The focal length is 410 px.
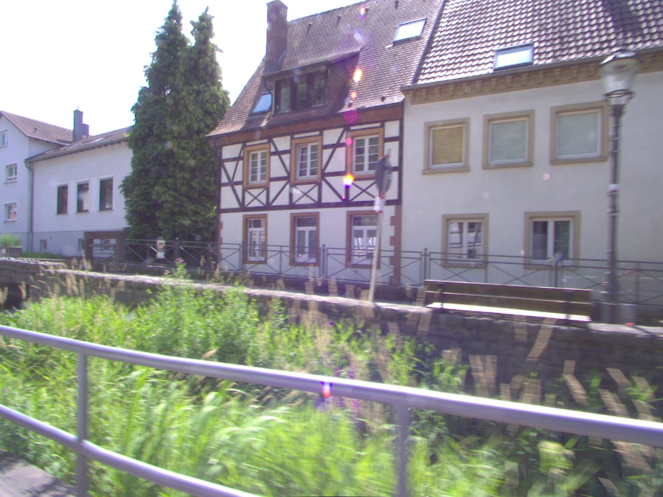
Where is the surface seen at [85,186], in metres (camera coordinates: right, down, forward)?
(-16.68, -4.05, 27.81)

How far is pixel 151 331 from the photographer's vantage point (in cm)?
684

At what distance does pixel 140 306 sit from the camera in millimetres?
8471

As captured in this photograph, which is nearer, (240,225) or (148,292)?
(148,292)

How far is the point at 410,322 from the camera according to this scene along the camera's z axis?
19.2ft

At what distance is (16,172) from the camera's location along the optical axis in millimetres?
29568

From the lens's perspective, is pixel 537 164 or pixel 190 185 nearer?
pixel 537 164

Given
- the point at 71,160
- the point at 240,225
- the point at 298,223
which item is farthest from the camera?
the point at 71,160

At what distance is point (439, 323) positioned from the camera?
18.7 feet

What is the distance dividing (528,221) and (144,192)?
16705mm

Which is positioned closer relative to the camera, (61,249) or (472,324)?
(472,324)

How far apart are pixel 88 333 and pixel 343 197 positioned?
902 cm

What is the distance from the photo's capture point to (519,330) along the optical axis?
16.9 ft

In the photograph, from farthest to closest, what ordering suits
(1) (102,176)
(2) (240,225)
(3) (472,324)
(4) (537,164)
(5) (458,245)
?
(1) (102,176), (2) (240,225), (5) (458,245), (4) (537,164), (3) (472,324)

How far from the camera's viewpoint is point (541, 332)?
5030 millimetres

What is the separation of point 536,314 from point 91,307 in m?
7.54

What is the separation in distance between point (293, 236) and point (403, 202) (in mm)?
4407

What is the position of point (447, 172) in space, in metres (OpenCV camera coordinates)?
(3.62, -2.27, 12.65)

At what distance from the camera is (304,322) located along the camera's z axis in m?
6.92

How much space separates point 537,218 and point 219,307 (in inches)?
361

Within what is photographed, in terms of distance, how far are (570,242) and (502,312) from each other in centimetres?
730

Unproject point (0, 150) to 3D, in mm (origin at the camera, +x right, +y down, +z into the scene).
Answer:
(-24958, -7122, 30961)

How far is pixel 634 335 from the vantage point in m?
4.66
